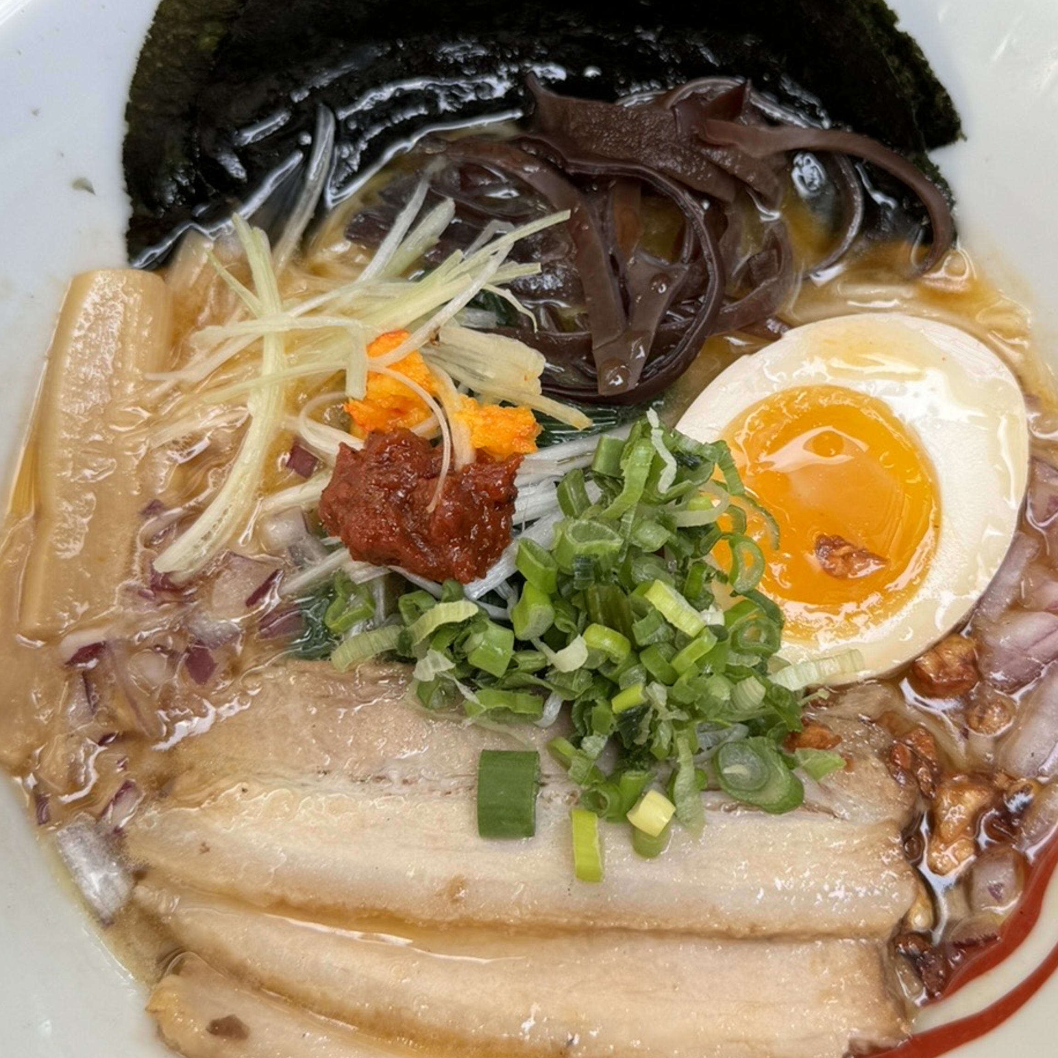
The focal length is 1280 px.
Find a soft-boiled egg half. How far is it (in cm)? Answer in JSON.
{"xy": [874, 479], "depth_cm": 19.1}
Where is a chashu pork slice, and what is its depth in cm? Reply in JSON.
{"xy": [428, 861], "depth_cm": 16.8}
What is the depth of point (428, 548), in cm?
17.4
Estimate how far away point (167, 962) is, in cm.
17.5
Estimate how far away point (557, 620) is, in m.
0.171
